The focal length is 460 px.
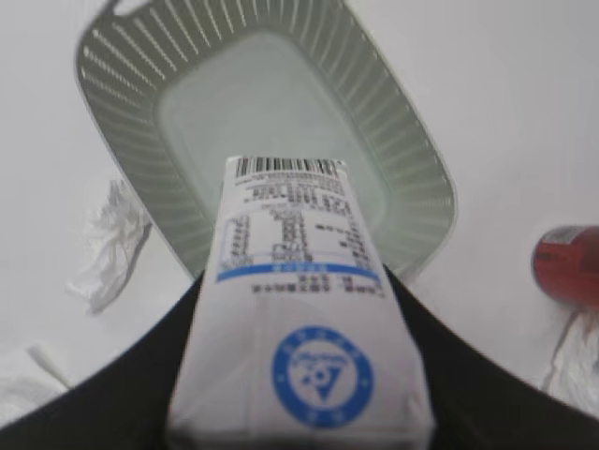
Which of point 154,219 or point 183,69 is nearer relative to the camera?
point 154,219

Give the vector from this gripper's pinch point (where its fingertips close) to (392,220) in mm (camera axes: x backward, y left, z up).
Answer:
(-205, -66, 16)

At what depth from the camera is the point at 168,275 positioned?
32.6 cm

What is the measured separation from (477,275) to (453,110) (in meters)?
0.119

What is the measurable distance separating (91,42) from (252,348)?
0.824ft

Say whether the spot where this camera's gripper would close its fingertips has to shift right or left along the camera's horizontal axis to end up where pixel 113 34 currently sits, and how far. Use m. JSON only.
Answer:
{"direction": "left", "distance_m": 0.109}

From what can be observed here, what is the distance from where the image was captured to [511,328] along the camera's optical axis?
325 mm

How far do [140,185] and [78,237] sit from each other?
0.095 metres

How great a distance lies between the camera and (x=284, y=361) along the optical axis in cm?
6.8

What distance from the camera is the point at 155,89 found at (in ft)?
1.083

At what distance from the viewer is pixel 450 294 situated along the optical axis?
0.326m

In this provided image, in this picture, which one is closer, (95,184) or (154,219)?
(154,219)

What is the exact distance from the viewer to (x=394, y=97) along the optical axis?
27.3 cm

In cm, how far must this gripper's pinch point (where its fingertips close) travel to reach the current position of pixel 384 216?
21.8

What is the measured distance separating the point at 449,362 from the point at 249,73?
11.59 inches

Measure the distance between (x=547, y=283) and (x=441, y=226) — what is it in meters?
0.106

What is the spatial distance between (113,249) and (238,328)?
28.2 cm

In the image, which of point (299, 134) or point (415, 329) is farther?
point (299, 134)

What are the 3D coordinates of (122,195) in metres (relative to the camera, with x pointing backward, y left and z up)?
(-0.329, 0.128, 0.009)

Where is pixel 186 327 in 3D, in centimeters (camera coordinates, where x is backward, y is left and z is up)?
(-8.7, 2.2, -2.3)

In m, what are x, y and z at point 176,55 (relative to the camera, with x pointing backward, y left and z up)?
(-0.319, 0.086, 0.105)

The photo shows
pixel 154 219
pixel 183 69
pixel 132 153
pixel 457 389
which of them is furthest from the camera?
pixel 183 69

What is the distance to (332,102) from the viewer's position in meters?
0.334

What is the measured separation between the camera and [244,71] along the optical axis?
33.6 centimetres

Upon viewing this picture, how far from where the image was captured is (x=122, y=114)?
0.297 meters

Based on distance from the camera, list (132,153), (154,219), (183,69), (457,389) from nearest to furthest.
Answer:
(457,389) → (154,219) → (132,153) → (183,69)

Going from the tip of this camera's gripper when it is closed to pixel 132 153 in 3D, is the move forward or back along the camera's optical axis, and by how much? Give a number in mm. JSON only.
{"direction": "forward", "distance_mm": 170}
